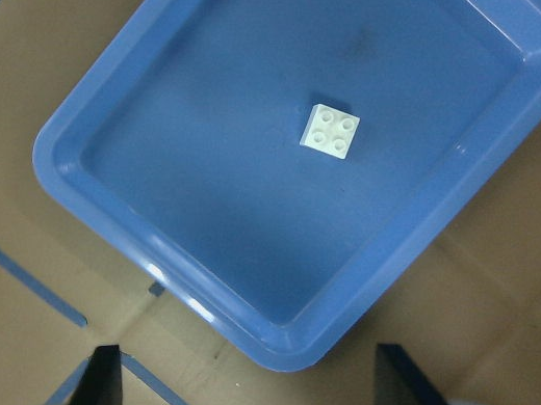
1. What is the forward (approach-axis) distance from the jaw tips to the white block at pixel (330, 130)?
20.0 cm
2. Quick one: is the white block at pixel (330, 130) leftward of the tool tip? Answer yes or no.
no
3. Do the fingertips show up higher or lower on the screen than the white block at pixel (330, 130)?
lower
